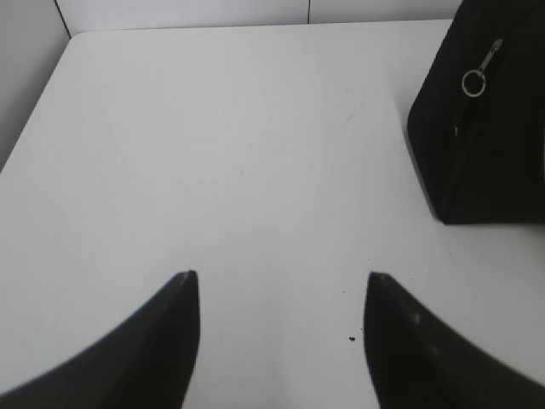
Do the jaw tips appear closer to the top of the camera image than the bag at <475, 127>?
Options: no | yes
no
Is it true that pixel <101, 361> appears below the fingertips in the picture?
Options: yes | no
yes
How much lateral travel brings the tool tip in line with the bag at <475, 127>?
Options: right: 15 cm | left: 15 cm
right: 15 cm
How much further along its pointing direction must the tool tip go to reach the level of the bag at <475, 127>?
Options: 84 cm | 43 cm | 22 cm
22 cm
